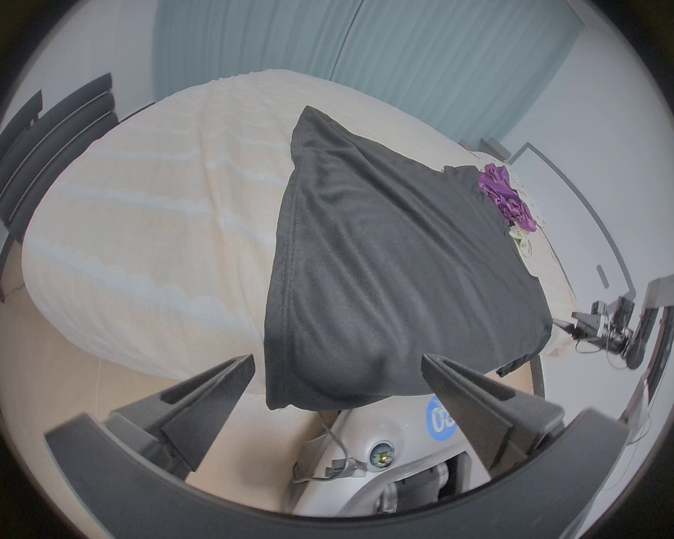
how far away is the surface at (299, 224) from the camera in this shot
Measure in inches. 6 in.
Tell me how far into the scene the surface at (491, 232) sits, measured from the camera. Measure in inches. 12 in.
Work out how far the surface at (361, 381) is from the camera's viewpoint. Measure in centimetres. 12 cm.
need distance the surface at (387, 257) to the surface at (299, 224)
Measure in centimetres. 9 cm.
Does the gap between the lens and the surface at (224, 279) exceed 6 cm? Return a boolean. True
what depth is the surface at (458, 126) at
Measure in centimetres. 122 cm.
